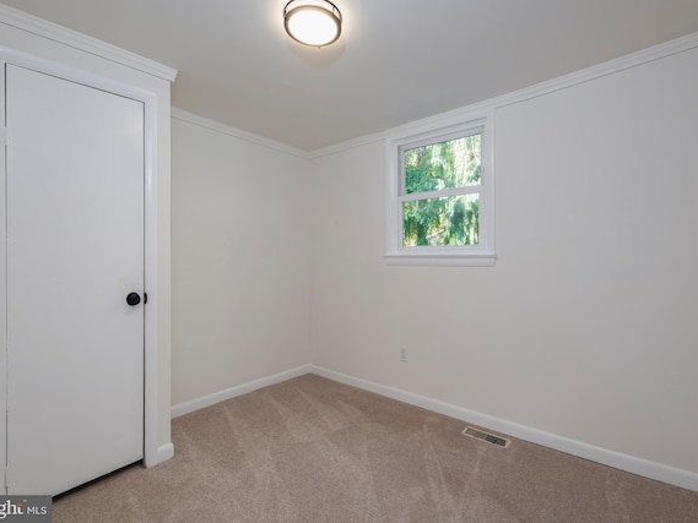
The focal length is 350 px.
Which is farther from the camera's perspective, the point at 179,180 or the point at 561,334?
the point at 179,180

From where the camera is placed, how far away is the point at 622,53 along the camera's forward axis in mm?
1954

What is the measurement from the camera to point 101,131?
2006mm

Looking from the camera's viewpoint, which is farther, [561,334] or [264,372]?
[264,372]

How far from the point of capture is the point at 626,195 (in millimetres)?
2024

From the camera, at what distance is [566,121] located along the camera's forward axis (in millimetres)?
2228

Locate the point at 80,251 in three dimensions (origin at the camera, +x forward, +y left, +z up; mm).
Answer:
(1947, 1473, 55)

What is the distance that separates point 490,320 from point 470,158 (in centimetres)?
129

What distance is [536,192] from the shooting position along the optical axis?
2.36m

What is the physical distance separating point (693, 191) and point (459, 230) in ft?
4.58

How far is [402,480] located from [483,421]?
3.06 feet

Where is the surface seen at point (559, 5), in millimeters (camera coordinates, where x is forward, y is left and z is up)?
(1588, -992, 1203)

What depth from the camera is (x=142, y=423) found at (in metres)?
2.17

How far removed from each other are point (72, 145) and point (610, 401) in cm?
345

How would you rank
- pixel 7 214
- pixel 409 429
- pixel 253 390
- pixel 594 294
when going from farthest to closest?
pixel 253 390
pixel 409 429
pixel 594 294
pixel 7 214

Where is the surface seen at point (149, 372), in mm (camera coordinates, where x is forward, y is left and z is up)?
(2178, 1233, -690)

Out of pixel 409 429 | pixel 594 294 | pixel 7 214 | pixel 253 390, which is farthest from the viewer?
pixel 253 390

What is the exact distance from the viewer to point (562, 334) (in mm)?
2249

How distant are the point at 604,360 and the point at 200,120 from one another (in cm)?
346

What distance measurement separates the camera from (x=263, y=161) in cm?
344

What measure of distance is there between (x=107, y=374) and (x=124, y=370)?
0.28ft

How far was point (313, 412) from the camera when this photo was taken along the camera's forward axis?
9.41 feet
